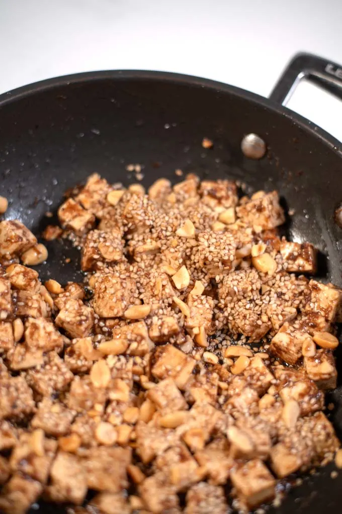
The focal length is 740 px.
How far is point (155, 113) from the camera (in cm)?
37.7
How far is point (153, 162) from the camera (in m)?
0.388
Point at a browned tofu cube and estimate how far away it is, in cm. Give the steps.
Position in the image: (263, 211)
Edge pixels: (236, 212), (282, 210)
Size in the image = sqrt((282 - 236)**2 + (212 - 210)**2) = 46 px
True size ~ 2.3 cm
Depth = focal length * true size / size in the image = 740 * 2.3 / 46 = 37.0 cm
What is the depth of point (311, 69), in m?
0.363
